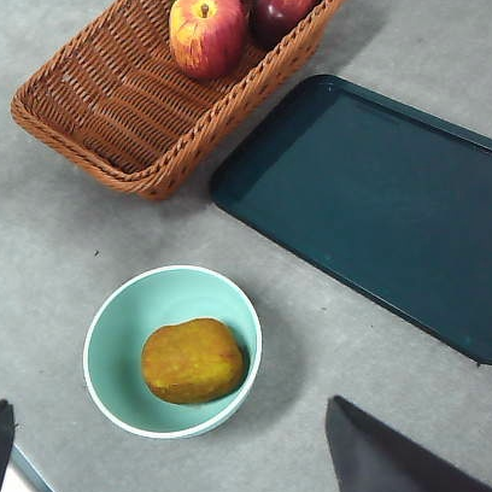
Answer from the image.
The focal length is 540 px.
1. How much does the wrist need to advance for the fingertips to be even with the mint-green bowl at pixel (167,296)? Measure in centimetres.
The fingertips would come level with the mint-green bowl at pixel (167,296) after a forward move of 26.8 centimetres.
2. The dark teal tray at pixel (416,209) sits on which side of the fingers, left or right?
The lateral correction needed for the dark teal tray at pixel (416,209) is to the right.
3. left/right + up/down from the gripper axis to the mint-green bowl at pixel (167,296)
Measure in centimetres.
In the gripper frame, pointing the fingers straight at the mint-green bowl at pixel (167,296) calls for a shift of 0.3 centimetres left and 8.1 centimetres down.
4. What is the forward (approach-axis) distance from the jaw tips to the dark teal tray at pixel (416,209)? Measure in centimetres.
Counting only the direction the gripper points, the dark teal tray at pixel (416,209) is ahead of the jaw tips by 30.0 centimetres.
